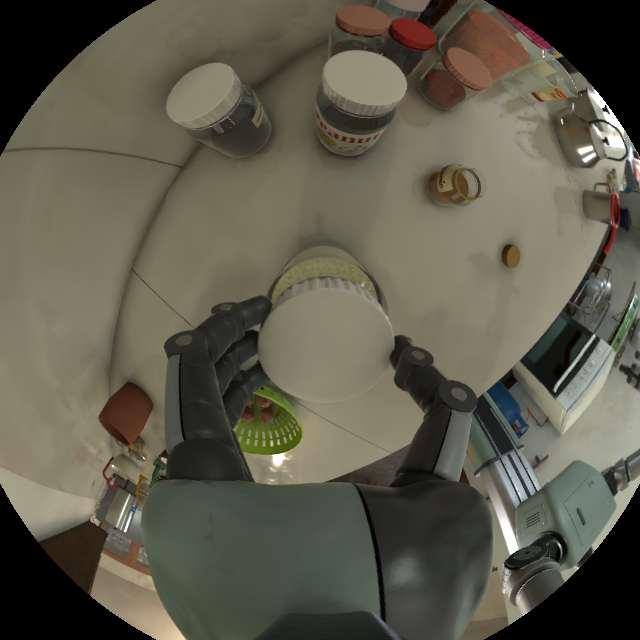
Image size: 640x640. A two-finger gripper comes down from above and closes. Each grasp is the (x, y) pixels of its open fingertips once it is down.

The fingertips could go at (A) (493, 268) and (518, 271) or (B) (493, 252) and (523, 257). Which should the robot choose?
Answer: B

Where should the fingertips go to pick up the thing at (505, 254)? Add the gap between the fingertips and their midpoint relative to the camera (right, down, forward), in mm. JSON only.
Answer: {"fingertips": [[505, 272], [512, 238]], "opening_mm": 61, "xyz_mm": [314, -107, 251]}

